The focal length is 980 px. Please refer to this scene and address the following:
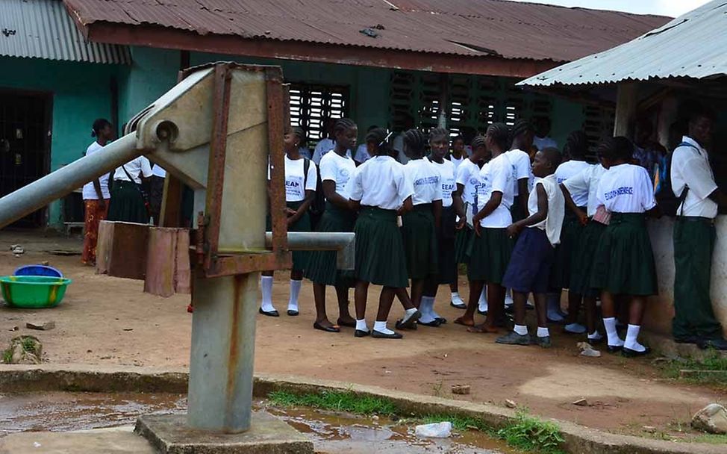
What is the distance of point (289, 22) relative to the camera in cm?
1325

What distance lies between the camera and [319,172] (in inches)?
359

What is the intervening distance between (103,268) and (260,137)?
2.51 feet

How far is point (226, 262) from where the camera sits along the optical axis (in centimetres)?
363

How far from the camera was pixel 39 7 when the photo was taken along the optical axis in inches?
579

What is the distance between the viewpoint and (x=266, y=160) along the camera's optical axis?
3.80 m

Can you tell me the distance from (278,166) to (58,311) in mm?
5540

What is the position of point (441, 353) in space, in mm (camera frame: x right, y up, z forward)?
(610, -989, 7688)

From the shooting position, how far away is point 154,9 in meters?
12.6

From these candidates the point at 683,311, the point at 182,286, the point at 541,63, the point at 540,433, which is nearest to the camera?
the point at 182,286

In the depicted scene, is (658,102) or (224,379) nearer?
(224,379)

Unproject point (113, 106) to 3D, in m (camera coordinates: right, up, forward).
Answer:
(-3.67, 1.77, 14.47)

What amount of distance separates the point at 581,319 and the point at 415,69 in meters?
4.58

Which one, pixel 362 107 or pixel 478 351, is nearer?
pixel 478 351

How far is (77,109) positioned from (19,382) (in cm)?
970

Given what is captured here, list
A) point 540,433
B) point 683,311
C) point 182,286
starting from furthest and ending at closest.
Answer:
point 683,311
point 540,433
point 182,286

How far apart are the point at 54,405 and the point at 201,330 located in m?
1.89

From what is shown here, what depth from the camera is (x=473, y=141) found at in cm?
984

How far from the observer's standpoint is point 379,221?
819 centimetres

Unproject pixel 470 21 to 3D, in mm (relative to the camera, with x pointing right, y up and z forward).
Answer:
(1730, 3322, 15891)

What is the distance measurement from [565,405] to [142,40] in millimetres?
7474

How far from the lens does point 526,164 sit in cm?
854

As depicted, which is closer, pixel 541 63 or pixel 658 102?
pixel 658 102
